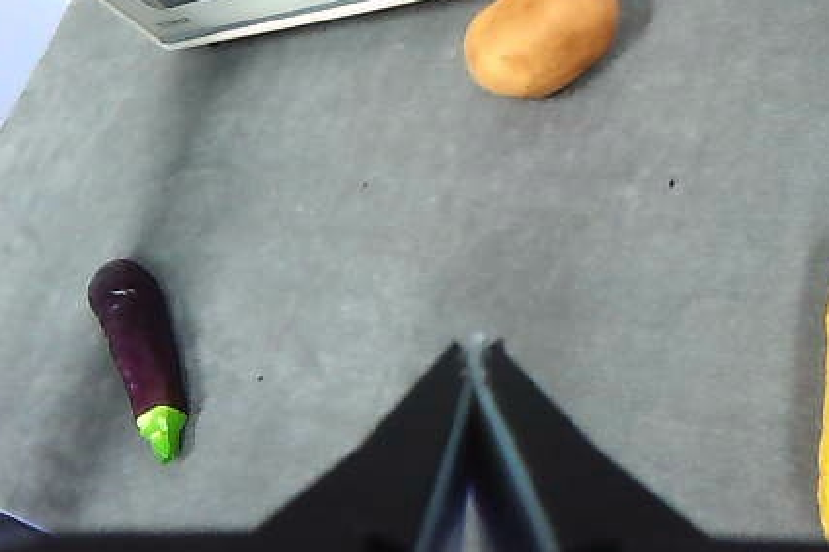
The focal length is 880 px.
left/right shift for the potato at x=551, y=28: 4 cm to the right
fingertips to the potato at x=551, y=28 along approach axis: 36 cm
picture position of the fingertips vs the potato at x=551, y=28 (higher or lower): lower
